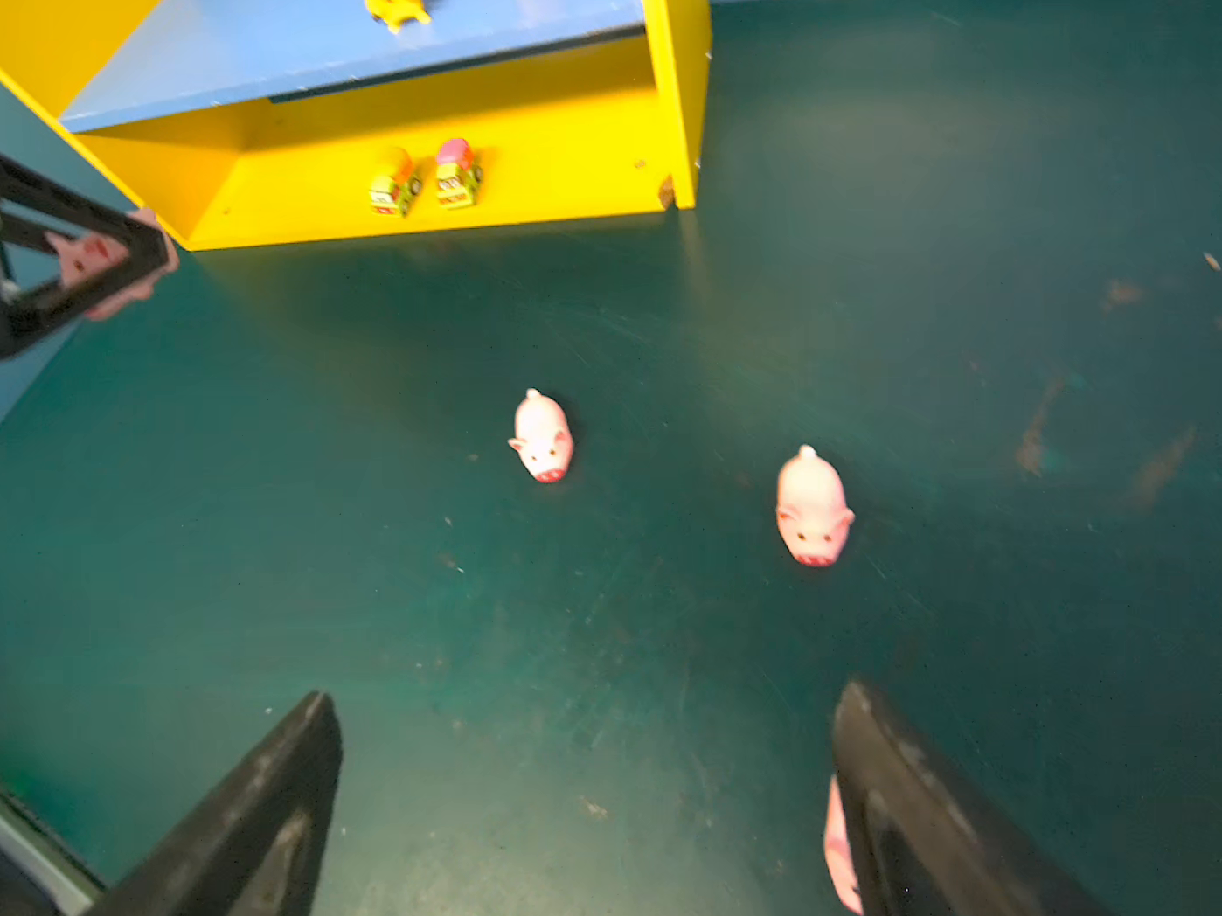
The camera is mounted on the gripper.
**Question:** The small pink soft-plastic pig at [814, 518] — how wide is it in reality?
**Answer:** approx. 0.033 m

